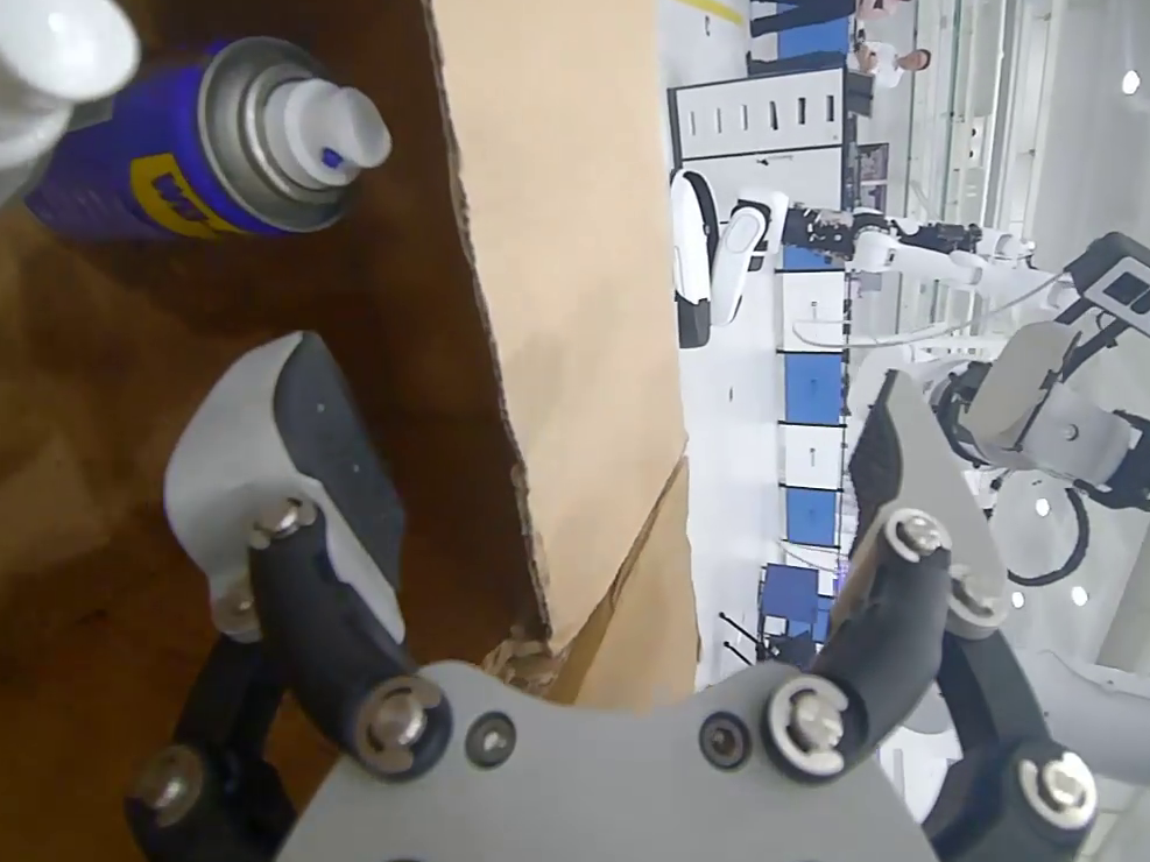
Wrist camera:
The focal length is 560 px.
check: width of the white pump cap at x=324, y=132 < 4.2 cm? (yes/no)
yes

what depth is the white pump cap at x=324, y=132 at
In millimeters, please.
118

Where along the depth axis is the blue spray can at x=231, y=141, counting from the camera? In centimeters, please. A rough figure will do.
12

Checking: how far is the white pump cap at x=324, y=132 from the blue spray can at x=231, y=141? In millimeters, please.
20

